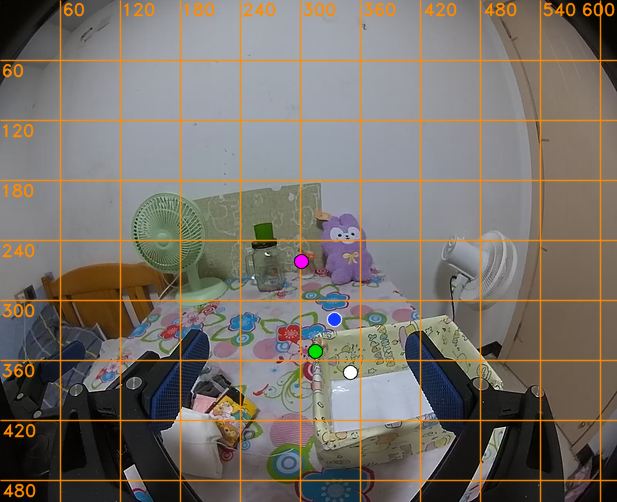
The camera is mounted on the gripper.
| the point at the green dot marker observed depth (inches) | 10.6 |
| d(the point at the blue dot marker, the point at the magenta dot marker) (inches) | 9.9 |
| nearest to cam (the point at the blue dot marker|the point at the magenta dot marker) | point at the blue dot marker |
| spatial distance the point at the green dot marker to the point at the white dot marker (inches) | 3.4 |
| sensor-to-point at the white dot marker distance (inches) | 12.4 |
